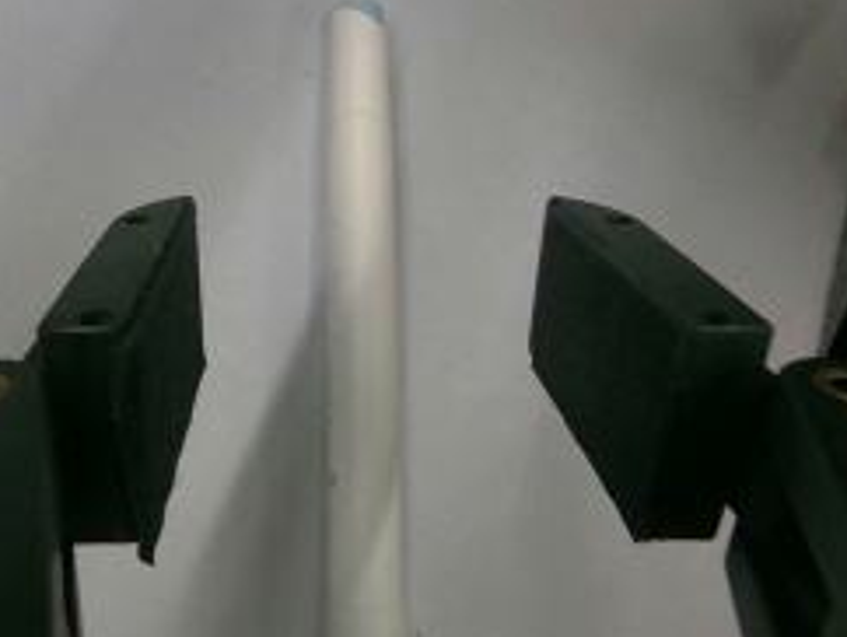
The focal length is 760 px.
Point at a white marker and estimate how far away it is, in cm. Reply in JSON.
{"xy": [365, 596], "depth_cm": 12.3}
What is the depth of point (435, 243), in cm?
15.6
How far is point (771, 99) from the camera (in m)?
0.180
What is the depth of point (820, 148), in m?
0.178
